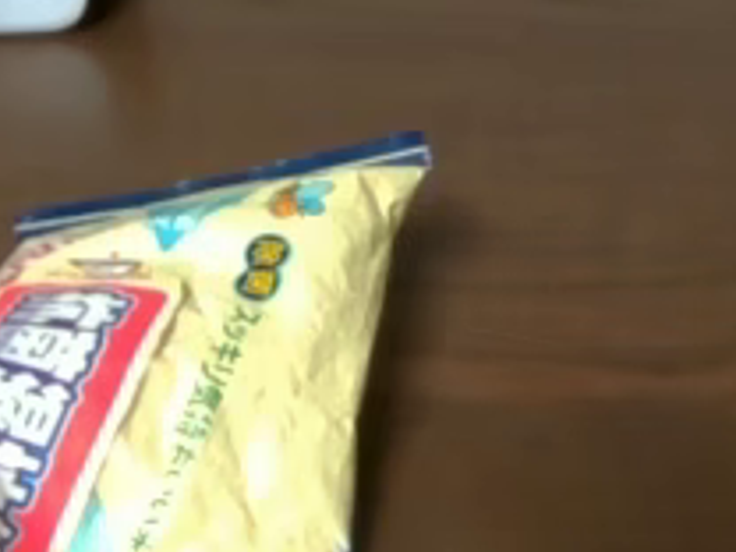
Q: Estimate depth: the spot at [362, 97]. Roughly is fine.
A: 0.44 metres.
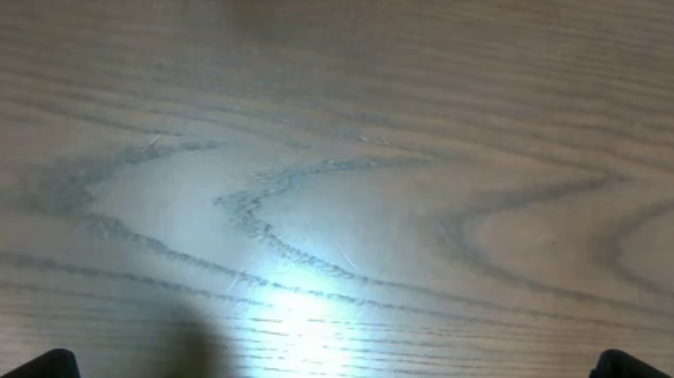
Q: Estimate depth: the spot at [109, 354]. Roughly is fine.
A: 0.28 metres.
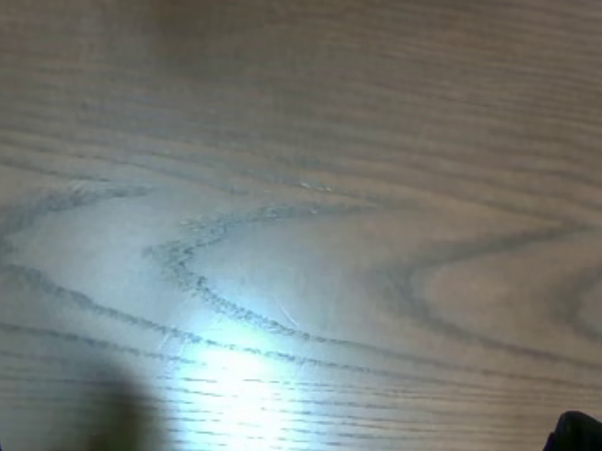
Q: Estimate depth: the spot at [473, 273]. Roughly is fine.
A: 0.30 metres.
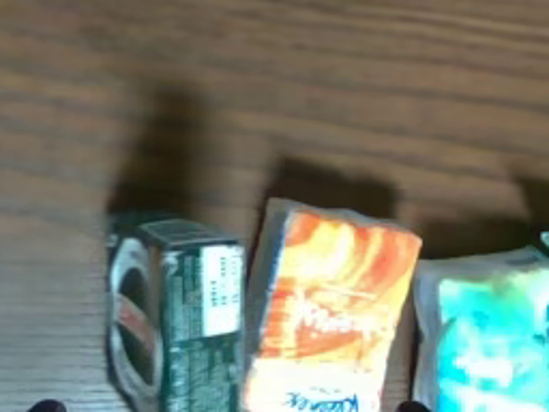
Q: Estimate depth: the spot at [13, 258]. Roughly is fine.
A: 0.23 metres.
